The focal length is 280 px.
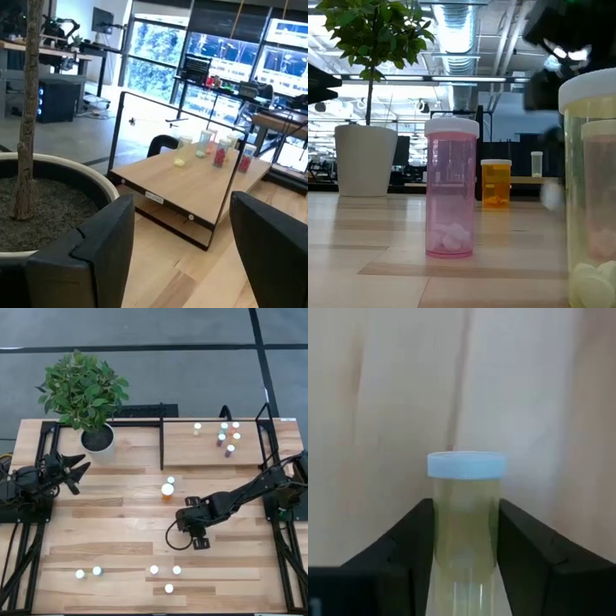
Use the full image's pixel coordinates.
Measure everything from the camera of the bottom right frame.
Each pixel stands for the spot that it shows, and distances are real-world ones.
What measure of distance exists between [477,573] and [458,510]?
0.075ft

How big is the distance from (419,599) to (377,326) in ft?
0.350

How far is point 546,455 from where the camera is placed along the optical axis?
0.388 ft

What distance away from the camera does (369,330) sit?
115 millimetres

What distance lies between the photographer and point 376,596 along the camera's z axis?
0.036m

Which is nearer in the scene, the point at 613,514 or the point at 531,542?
the point at 531,542

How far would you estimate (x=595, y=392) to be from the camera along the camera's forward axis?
0.120 meters

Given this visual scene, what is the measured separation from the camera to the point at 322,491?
0.112 metres

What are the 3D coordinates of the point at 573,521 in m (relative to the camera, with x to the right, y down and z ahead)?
(0.045, 0.024, 0.118)

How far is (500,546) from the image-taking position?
0.089m

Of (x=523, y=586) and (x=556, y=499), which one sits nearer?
(x=523, y=586)

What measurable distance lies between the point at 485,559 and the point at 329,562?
0.220 ft

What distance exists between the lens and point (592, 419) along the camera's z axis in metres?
0.120

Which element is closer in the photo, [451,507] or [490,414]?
[451,507]

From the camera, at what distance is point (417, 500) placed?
4.50 inches

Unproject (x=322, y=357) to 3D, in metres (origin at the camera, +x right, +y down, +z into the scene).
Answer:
(-0.060, -0.045, 0.113)
